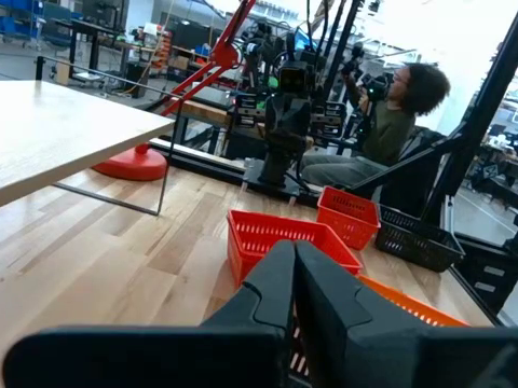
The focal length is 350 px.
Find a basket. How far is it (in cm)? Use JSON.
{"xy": [413, 240], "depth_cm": 63.9}
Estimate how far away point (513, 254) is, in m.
0.801
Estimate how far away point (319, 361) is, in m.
0.075
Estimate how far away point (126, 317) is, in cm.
32.5
